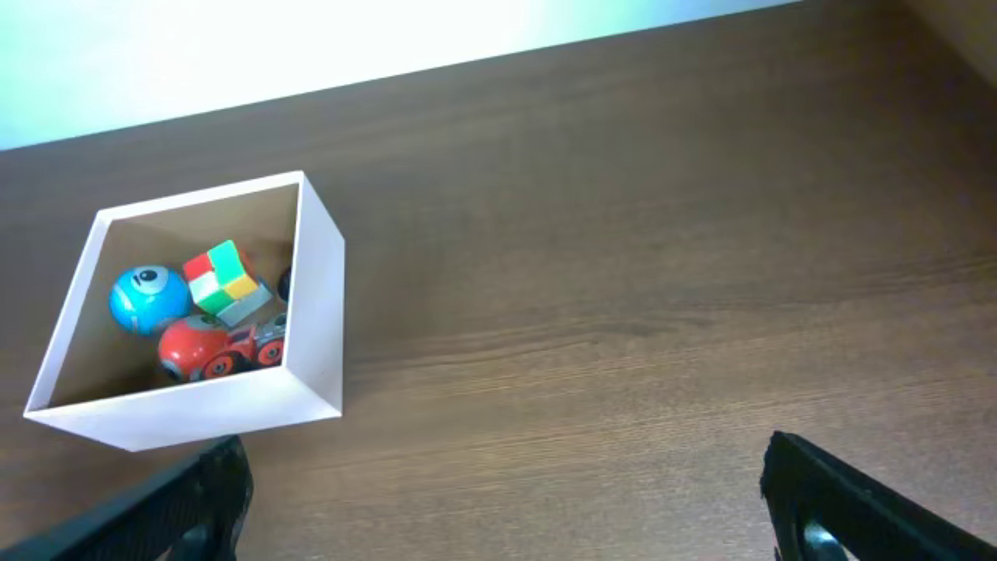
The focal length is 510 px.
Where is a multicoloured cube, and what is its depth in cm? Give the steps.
Location: (229, 293)
Edges: (197, 303), (248, 267)
Size in pixels = √((248 - 197)² + (303 - 267)²) = 62 px
Physical size ≈ 5.2 cm
Depth = focal length × physical size / size in pixels = 510 × 5.2 / 62 = 42.8 cm
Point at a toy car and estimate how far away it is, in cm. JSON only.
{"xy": [206, 351], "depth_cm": 41.3}
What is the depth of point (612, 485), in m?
0.37
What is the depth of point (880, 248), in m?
0.44
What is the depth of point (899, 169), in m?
0.48
